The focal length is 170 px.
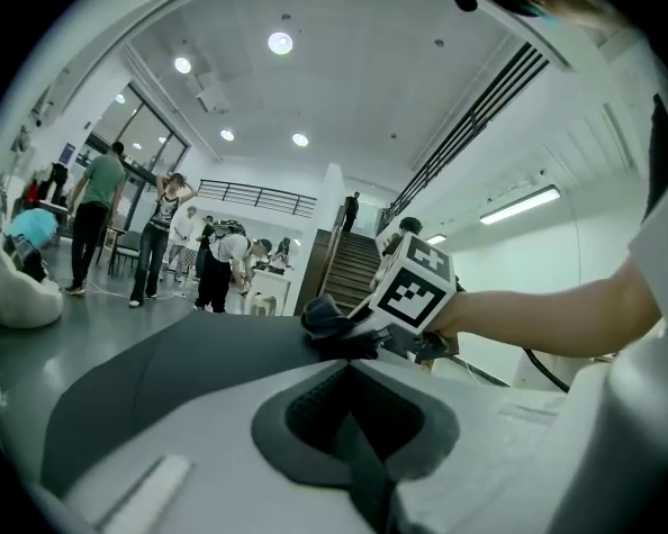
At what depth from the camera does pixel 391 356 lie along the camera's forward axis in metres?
0.36

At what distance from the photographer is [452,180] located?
1.81m

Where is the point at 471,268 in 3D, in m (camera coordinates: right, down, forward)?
(2.575, -0.004, 2.620)

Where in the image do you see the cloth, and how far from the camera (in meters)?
[322,318], 0.270 meters

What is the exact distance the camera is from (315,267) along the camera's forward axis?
61.86 inches

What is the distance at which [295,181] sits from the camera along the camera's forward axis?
5.96m

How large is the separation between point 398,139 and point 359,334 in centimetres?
621.0

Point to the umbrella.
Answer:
(175, 363)

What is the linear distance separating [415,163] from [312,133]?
3.68m

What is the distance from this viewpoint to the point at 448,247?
3439 millimetres

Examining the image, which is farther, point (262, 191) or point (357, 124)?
point (262, 191)

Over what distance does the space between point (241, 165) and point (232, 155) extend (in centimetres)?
84.8

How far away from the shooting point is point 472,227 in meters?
2.72

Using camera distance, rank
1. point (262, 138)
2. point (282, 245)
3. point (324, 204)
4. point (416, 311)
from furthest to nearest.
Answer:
point (262, 138) → point (282, 245) → point (324, 204) → point (416, 311)

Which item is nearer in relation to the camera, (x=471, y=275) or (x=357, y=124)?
(x=471, y=275)

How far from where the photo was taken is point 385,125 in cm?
409.7

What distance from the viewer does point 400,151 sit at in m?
4.83

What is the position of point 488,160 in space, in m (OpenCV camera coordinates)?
(1.602, -1.167, 1.223)

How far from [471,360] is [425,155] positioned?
590.0cm
